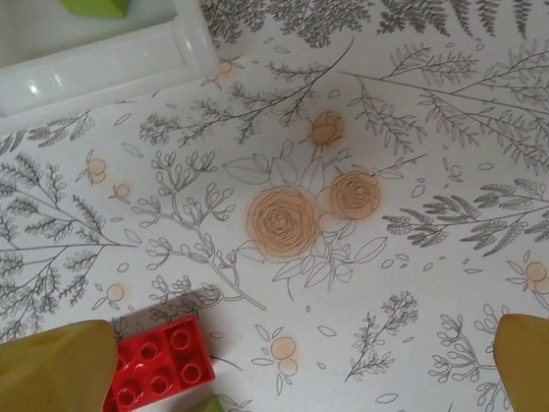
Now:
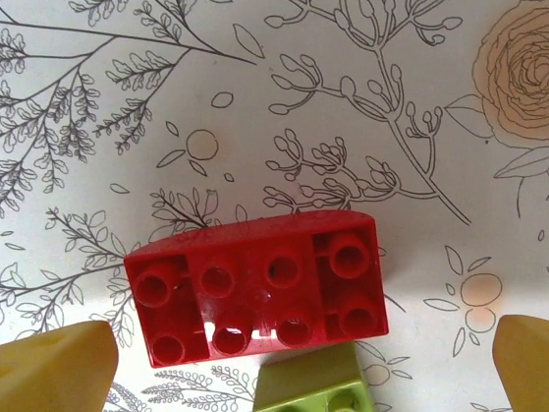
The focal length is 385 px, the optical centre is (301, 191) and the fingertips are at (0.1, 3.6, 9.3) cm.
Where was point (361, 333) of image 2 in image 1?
[197, 381]
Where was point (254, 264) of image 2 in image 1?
[134, 352]
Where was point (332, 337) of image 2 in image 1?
[184, 388]
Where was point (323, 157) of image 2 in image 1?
[179, 287]
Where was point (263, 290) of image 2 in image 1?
[140, 366]
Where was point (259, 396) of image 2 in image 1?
out of view
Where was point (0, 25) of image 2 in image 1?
[11, 251]
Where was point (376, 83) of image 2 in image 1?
[199, 244]
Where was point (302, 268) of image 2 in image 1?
[159, 350]
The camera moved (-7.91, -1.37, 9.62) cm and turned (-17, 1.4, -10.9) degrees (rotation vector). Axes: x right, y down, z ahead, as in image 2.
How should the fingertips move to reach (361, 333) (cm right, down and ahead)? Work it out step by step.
Same point in image 1: (197, 381)
Lens distortion: small
Without the rotation = (197, 381) rotated by (17, -1.4, 10.9) degrees = (175, 234)
Disparity in x = 175 - 361 = -186 px
Pixels from centre = 175 - 301 = -126 px
Depth = (focal length * move right - pixels from centre * move ahead) / disparity = (385 * (-7.91) - (-126) * 9.62) / (-186) = (-3045.35 - (-1212.12)) / (-186) = -1833.23 / (-186) = 9.9 cm
Right of the camera = (x - centre x) * depth / focal length = (361 - 301) * 9.9 / 385 = 1.5 cm
Down from the camera = (y - centre y) * depth / focal length = (333 - 191) * 9.9 / 385 = 3.7 cm
From the fingertips = (right, down, depth) - fingertips = (1.5, 3.7, 9.9) - (0.1, 3.6, 9.3) = (1.4, 0.1, 0.6) cm
If I closed now, would that point be between the fingertips? yes
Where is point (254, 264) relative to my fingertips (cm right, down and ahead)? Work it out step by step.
Same point in image 1: (134, 352)
Lens distortion: small
Without the rotation = (134, 352) rotated by (17, -1.4, 10.9) degrees = (118, 198)
Disparity in x = 118 - 254 = -136 px
Pixels from centre = 118 - 301 = -183 px
Depth = (focal length * move right - pixels from centre * move ahead) / disparity = (385 * (-7.91) - (-183) * 9.62) / (-136) = (-3045.35 - (-1760.46)) / (-136) = -1284.89 / (-136) = 9.4 cm
Right of the camera = (x - centre x) * depth / focal length = (254 - 301) * 9.4 / 385 = -1.1 cm
Down from the camera = (y - centre y) * depth / focal length = (264 - 191) * 9.4 / 385 = 1.8 cm
From the fingertips = (right, down, depth) - fingertips = (-1.1, 1.8, 9.4) - (0.1, 3.6, 9.3) = (-1.2, -1.8, 0.1) cm
If I closed now, would that point be between the fingertips? maybe
